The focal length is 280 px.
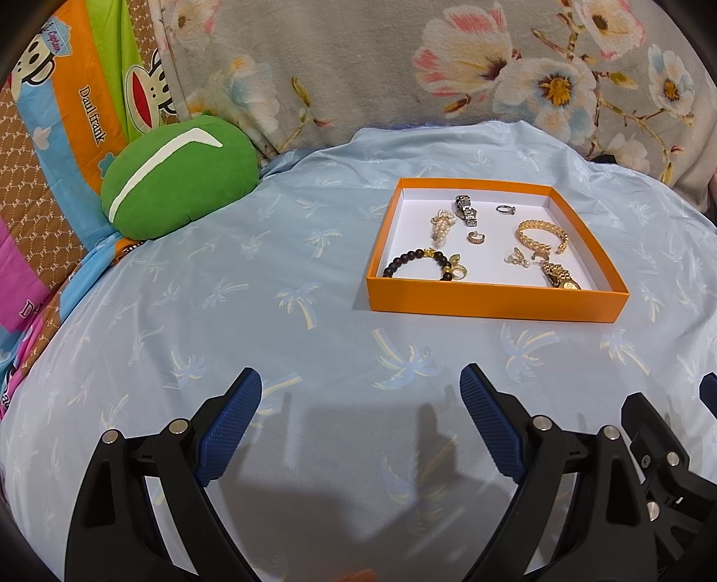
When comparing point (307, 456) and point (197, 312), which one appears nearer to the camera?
point (307, 456)

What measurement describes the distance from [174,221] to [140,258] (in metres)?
0.094

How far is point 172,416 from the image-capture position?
0.146 m

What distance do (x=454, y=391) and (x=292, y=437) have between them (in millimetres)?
95

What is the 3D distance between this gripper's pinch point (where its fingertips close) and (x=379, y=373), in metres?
0.037

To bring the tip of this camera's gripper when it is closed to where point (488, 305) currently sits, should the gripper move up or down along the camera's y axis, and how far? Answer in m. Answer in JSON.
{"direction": "up", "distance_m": 0.025}

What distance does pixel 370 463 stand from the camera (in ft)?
0.391

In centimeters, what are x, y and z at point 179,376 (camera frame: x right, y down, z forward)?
(-13.8, 6.6, 17.3)

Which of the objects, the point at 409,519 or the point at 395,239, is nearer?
the point at 409,519

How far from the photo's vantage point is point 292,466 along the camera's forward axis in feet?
0.398

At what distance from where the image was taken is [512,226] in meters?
0.264

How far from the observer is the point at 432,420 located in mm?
133

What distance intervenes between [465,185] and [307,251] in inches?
8.24

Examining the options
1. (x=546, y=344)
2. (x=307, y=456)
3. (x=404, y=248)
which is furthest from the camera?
(x=404, y=248)

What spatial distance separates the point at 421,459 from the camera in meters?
0.117

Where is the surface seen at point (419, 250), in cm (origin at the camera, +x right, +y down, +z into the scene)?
(5.5, -3.6, 24.2)

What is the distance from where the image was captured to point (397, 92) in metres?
0.396

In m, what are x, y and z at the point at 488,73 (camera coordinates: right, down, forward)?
(0.218, -0.366, 0.317)

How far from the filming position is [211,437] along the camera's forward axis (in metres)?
0.062

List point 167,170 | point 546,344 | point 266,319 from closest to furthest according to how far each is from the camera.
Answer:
point 546,344, point 266,319, point 167,170

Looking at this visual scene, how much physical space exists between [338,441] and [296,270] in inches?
6.59

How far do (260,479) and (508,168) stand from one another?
0.461 metres

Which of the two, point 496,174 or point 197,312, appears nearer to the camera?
point 197,312

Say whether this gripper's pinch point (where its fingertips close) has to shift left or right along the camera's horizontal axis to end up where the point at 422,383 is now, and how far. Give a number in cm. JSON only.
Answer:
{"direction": "right", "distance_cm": 3.8}

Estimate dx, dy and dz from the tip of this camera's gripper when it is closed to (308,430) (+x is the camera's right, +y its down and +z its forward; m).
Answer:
(-0.028, 0.043, 0.007)

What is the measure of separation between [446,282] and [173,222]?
18.66 inches

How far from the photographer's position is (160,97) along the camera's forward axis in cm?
39.4
